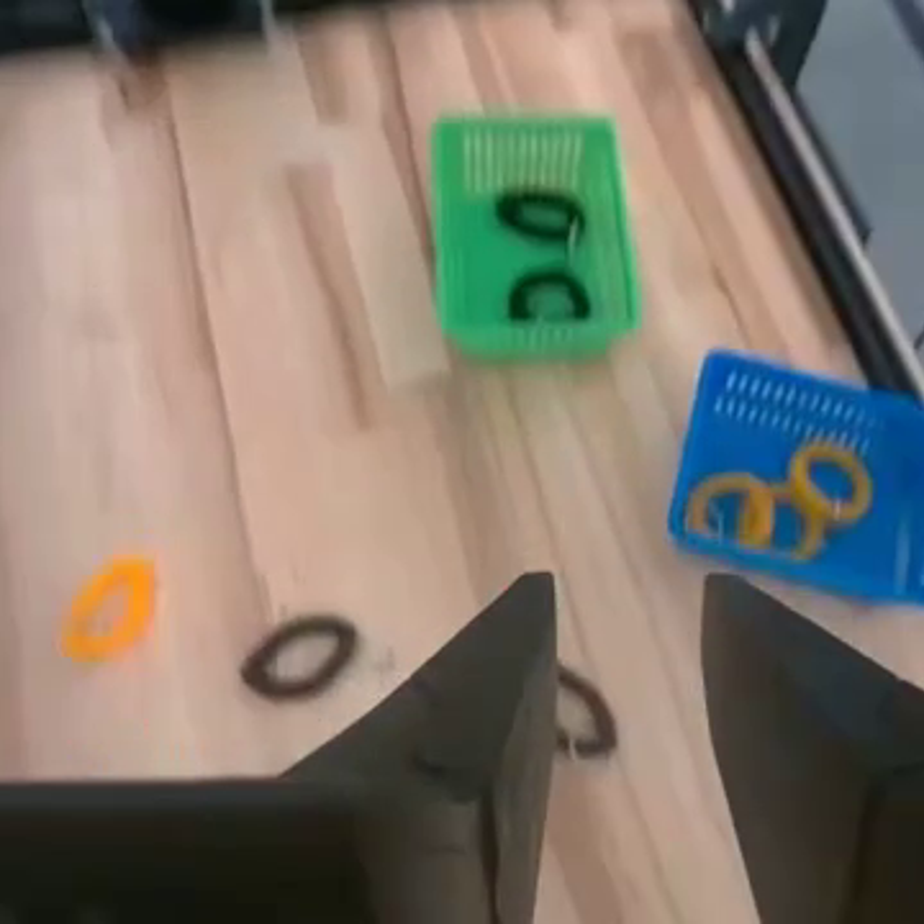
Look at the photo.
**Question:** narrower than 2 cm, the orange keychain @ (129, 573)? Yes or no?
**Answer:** No.

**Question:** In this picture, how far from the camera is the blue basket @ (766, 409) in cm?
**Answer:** 49.3 cm, roughly.

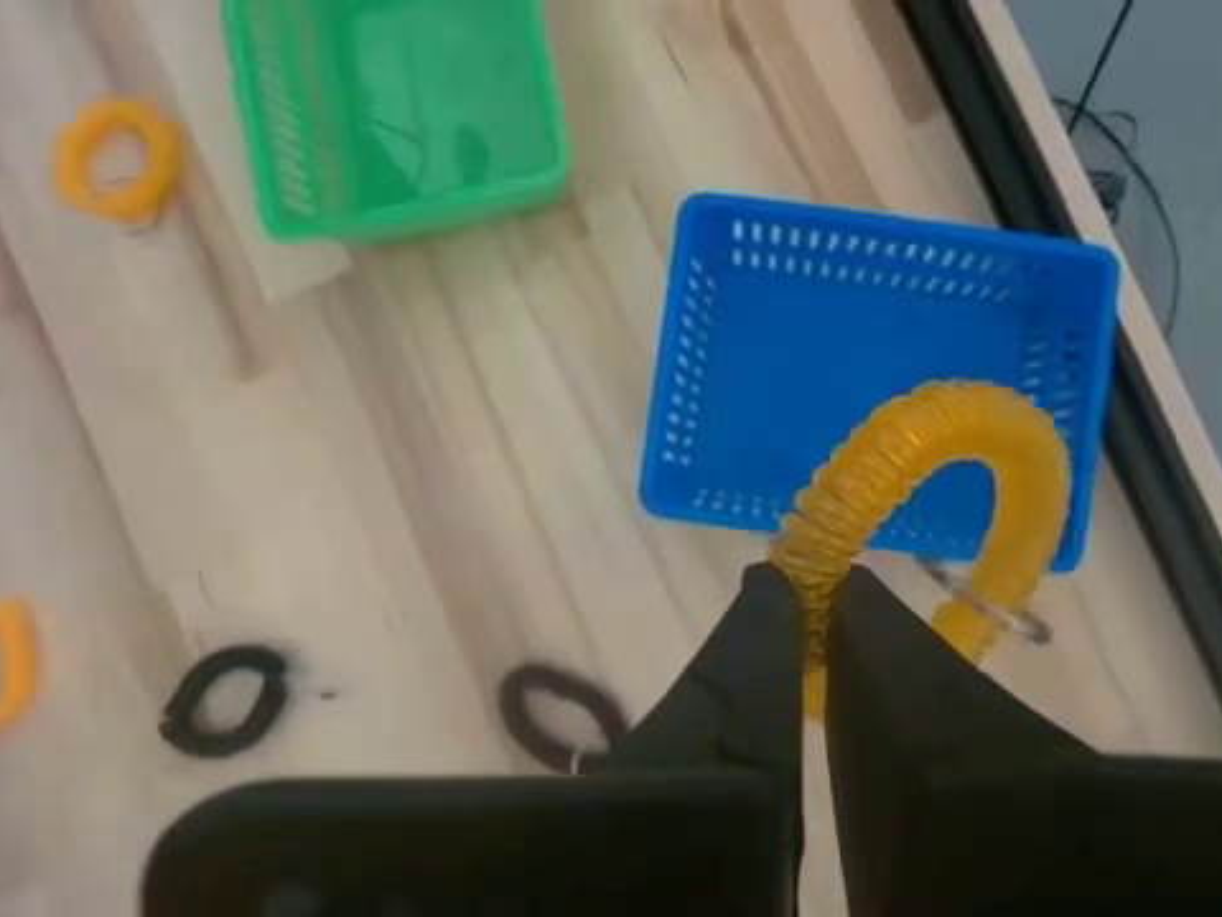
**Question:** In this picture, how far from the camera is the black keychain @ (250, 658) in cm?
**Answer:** 33.9 cm, roughly.

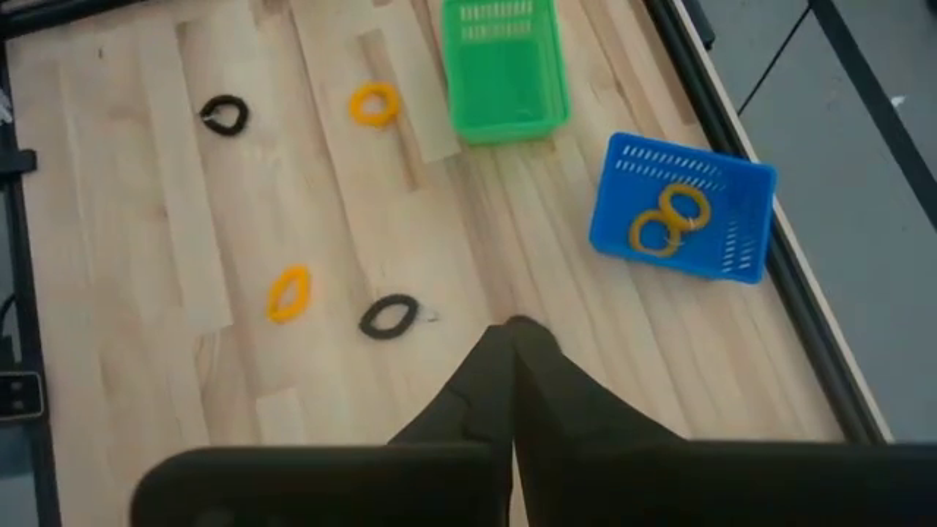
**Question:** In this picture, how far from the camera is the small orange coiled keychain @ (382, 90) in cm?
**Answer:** 52.5 cm, roughly.

